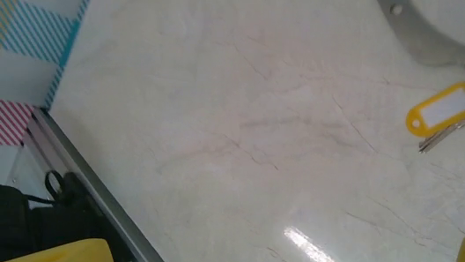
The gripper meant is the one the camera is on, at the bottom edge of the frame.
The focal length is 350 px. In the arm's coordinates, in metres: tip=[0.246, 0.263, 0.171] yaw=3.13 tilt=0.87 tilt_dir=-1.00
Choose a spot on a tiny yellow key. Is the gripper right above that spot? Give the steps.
Tiny yellow key: at (459, 101)
Where the gripper would land: (421, 225)
Error right in the picture ≈ 0.032 m
Error up in the picture ≈ 0.076 m
Picture right, in the arm's axes = (cos(yaw), sin(yaw)) = (cos(3.13), sin(3.13)) = (-1.000, 0.012)
Picture up, in the arm's axes = (-sin(yaw), cos(yaw)) = (-0.012, -1.000)
Move = error right × picture right + error up × picture up = 0.032 × (-1.000, 0.012) + 0.076 × (-0.012, -1.000) = (-0.033, -0.076) m
New position = tip + move = (0.246, 0.263) + (-0.033, -0.076) = (0.213, 0.187) m
Distance to move = √((-0.033)² + (-0.076)²) = 0.083 m
Lined up (within 0.02 m)? 0.083 ≥ 0.02, so no
